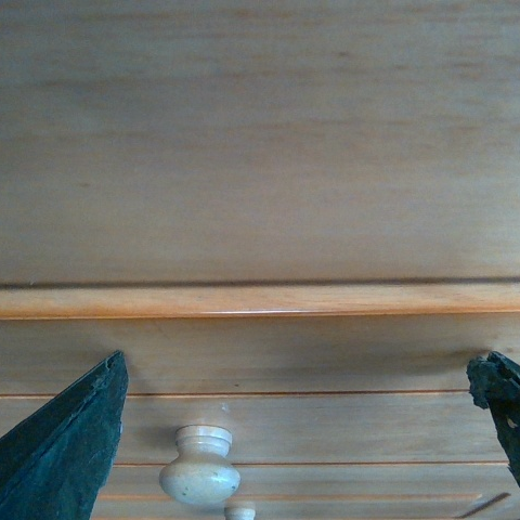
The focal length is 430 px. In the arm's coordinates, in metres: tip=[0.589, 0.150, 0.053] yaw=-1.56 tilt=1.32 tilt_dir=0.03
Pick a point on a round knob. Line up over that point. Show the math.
Round knob: pixel (200, 477)
Spot straight below the gripper: (296, 362)
Offset right in the picture ≈ -0.028 m
Offset up in the picture ≈ -0.012 m
Picture right, in the arm's axes = (cos(yaw), sin(yaw)) = (cos(-1.56), sin(-1.56)) = (0.011, -1.000)
Picture up, in the arm's axes = (-sin(yaw), cos(yaw)) = (1.000, 0.011)
Move = offset right × picture right + offset up × picture up = -0.028 × (0.011, -1.000) + (-0.012) × (1.000, 0.011) = (-0.012, 0.028) m
Target = tip + move = (0.589, 0.150) + (-0.012, 0.028) = (0.577, 0.178) m
Distance to move = √((-0.012)² + 0.028²) = 0.030 m
Already lined up (within 0.02 m)? 0.030 ≥ 0.02, so no
